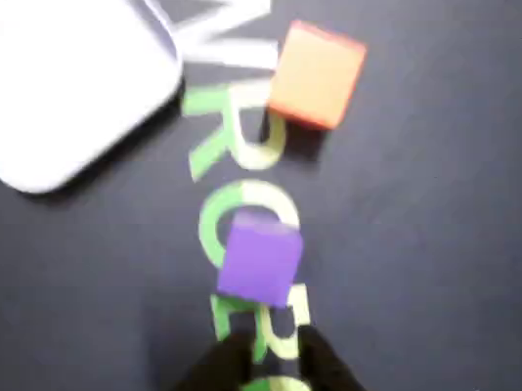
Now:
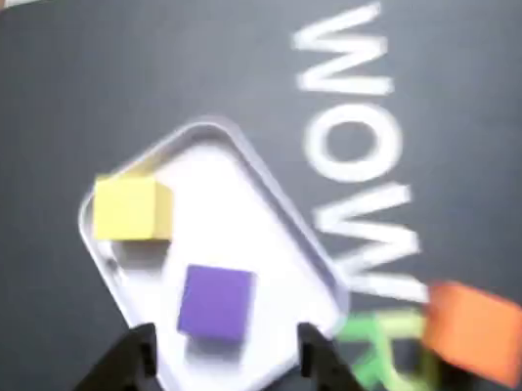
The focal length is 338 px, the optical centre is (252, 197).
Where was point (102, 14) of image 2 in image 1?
out of view
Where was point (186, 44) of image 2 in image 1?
out of view
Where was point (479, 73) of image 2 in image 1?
out of view
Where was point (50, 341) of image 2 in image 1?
out of view
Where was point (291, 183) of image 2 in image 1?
out of view
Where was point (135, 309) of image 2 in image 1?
[0, 49]
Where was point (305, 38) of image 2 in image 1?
out of view
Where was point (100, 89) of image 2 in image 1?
out of view
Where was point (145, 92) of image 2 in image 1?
out of view
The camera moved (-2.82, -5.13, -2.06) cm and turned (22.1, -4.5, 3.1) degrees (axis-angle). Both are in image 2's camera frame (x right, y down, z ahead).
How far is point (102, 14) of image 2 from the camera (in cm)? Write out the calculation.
In image 1: out of view, so can't triangulate
Depth ≈ 19.6 cm
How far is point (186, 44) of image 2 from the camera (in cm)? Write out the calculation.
In image 1: out of view, so can't triangulate
Depth ≈ 18.6 cm
